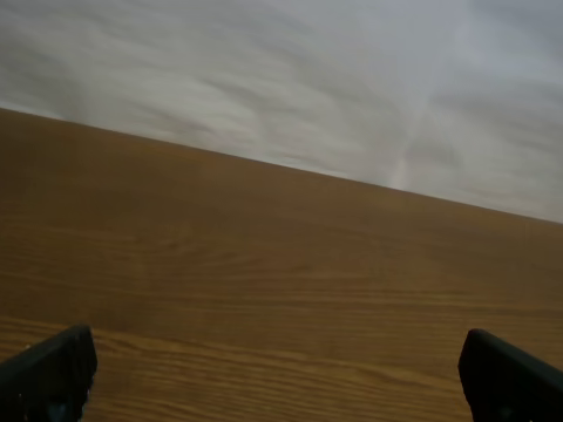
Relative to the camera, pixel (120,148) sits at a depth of 55.4cm.
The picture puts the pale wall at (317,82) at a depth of 57.9cm.
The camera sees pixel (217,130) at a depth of 61.3cm.
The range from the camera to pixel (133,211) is 42.7cm.
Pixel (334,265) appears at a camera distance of 43.4cm.
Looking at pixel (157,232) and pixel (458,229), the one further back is pixel (458,229).
